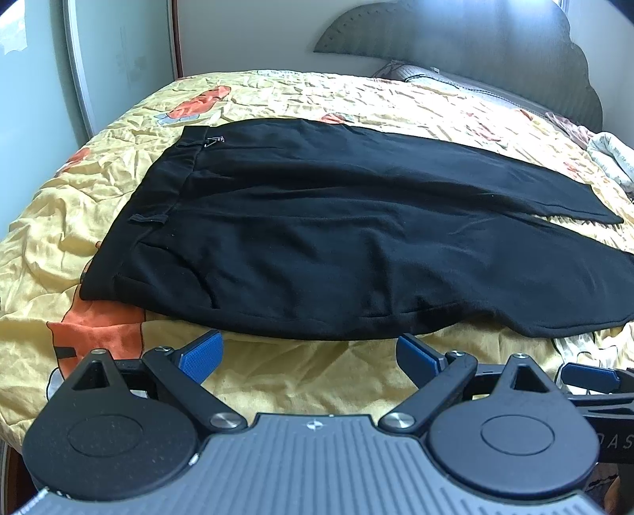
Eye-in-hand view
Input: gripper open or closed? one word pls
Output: Open
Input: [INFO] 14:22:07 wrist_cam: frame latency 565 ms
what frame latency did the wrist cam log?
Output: 565 ms
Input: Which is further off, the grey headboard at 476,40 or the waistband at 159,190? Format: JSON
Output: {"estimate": "grey headboard"}
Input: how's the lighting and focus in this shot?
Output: The scene is well lit and mostly sharp, with a bright reflection on the headboard.
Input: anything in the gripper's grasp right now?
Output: No, nothing is held between the gripper's fingers.
